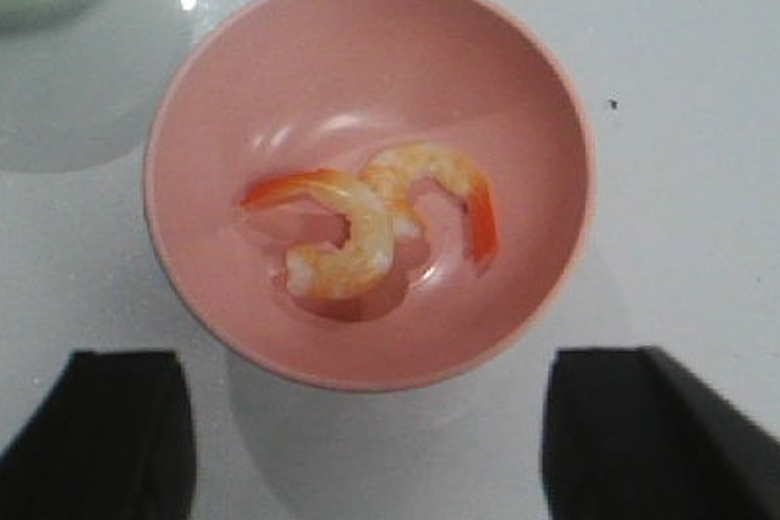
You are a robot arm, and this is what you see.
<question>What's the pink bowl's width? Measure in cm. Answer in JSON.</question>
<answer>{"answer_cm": 13.2}</answer>
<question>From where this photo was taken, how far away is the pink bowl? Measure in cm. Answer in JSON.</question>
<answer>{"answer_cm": 34.1}</answer>
